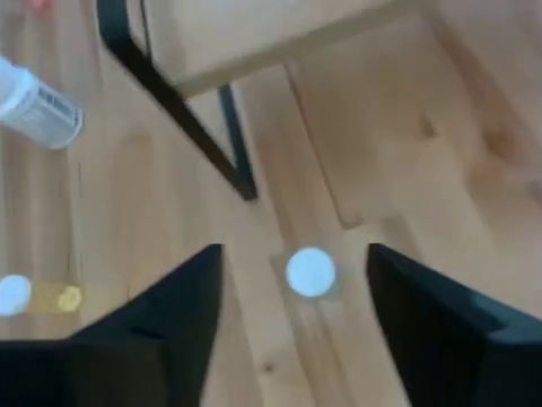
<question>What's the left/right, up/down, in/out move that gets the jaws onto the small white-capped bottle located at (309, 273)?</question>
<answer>The fingertips need to go 1.4 cm to the right, 4.9 cm down and 7.5 cm forward.</answer>
